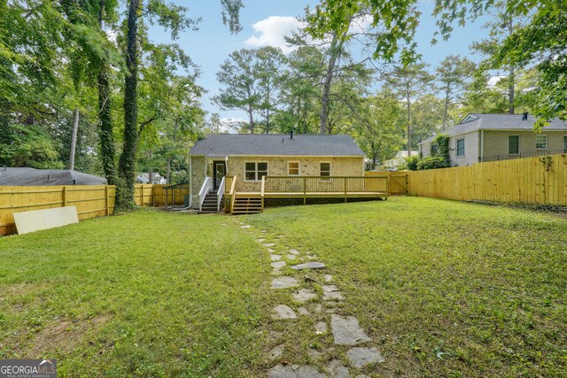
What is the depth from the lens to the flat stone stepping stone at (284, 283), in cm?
335.0
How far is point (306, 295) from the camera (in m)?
2.992
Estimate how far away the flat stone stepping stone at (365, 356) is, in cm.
196.6
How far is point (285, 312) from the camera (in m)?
2.598
